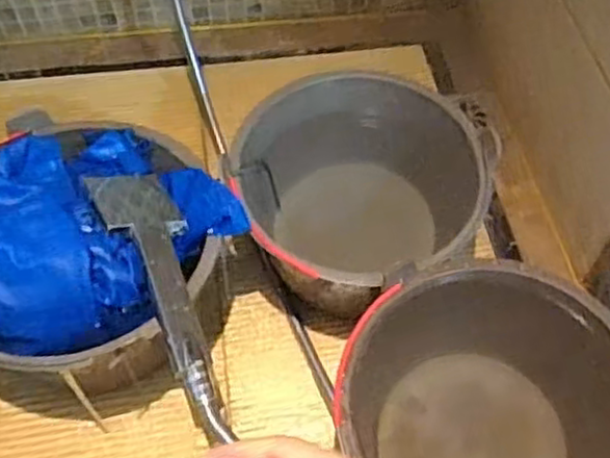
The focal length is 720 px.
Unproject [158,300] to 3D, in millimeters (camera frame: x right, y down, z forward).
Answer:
(-128, 62, 660)

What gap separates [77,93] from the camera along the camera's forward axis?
1.064 meters

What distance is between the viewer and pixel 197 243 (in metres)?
0.715

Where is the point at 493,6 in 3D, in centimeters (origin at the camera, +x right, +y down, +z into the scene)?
(27.3, -32.1, 100.2)

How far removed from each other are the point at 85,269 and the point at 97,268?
0.035ft

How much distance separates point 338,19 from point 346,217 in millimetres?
430

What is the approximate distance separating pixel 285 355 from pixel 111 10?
615 millimetres

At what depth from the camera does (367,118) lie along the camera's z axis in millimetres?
864

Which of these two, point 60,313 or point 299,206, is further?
point 299,206

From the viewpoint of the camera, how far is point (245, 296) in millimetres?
879

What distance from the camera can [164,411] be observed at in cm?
81.1

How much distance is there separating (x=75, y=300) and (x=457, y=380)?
15.35 inches

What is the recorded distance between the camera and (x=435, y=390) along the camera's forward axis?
0.761m

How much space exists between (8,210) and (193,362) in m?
0.219

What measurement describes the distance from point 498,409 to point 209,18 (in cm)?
74.5

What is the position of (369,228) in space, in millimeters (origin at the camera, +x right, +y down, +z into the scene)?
(84, -2, 906)

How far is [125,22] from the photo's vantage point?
114.0 centimetres

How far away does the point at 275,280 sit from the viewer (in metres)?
0.889

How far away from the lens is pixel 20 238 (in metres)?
0.661
